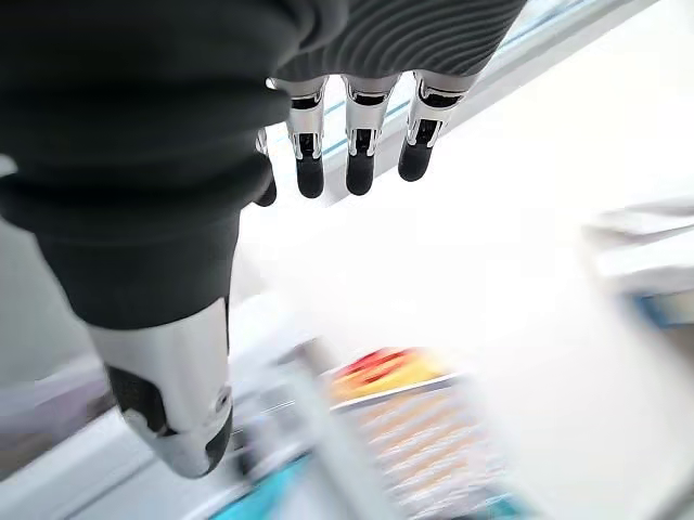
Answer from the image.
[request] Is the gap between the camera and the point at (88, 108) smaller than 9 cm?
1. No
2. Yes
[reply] 2
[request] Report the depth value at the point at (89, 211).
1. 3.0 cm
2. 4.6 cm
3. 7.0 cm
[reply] 2
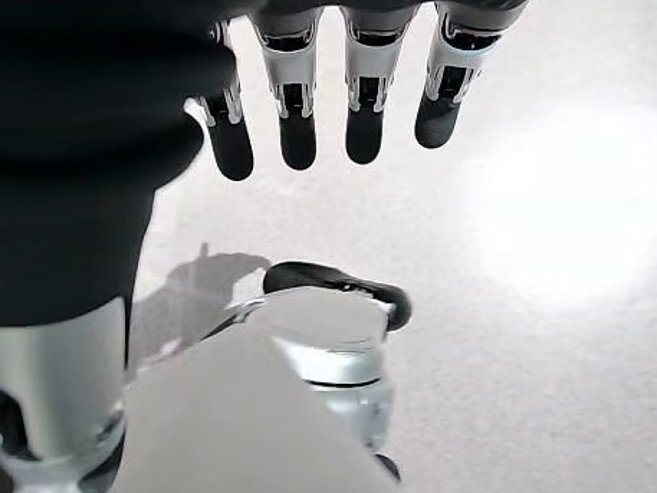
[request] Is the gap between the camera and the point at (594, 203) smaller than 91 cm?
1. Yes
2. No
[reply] 1
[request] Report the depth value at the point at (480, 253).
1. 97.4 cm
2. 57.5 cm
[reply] 2
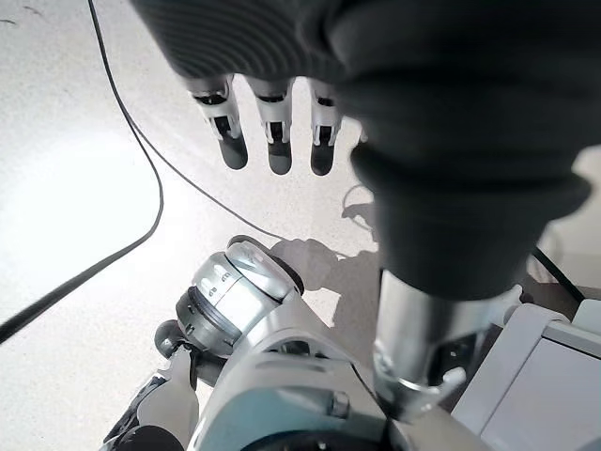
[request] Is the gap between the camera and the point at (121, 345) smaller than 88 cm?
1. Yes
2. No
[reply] 1
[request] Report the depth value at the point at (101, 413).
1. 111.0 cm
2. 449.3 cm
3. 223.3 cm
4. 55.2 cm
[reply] 4
